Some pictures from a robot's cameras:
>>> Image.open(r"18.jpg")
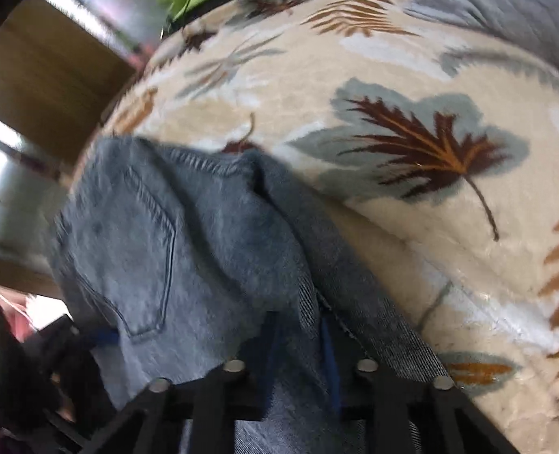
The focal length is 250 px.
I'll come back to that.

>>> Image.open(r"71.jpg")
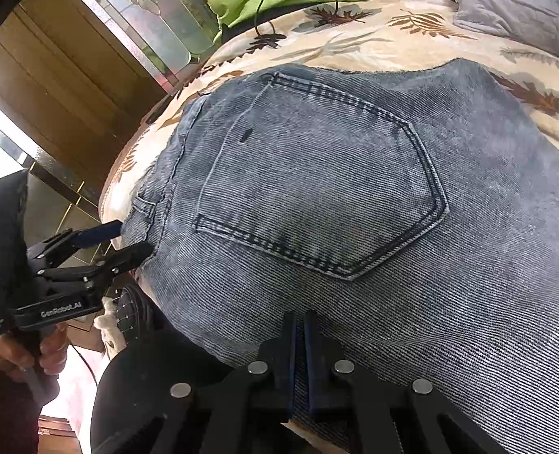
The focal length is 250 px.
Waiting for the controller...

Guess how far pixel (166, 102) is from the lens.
Approximately 450 millimetres
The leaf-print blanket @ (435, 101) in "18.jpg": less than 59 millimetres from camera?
No
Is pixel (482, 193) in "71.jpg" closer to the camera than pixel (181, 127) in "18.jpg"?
Yes
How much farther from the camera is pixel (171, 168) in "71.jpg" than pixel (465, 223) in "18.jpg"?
92 millimetres
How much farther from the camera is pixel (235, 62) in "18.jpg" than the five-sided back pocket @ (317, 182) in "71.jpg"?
134 millimetres
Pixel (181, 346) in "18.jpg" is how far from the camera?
Approximately 132 millimetres
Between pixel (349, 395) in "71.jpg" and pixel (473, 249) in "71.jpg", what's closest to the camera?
Pixel (349, 395) in "71.jpg"
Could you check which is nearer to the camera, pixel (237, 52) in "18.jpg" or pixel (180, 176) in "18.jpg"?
Pixel (180, 176) in "18.jpg"
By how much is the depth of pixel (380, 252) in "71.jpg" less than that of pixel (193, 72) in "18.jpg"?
201 millimetres
